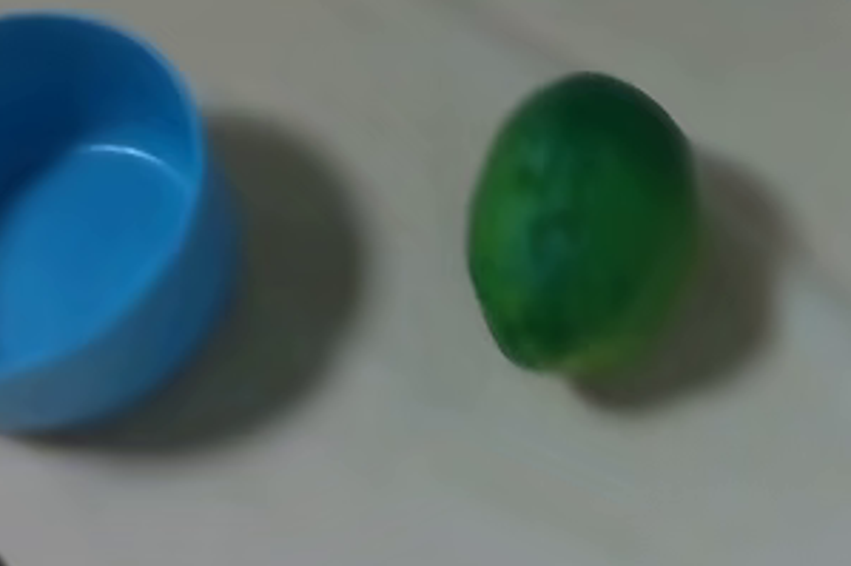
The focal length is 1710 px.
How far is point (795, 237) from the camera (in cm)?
49.0
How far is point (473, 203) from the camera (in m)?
0.453
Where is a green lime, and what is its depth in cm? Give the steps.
Location: (582, 223)
Edges: (566, 373), (604, 74)
Apparent size = √((604 − 566)² + (373 − 74)²) = 301 px
Real size ≈ 8.1 cm
Depth = focal length × real size ÷ apparent size = 1710 × 8.1 ÷ 301 = 46.0 cm
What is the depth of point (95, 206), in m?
0.521
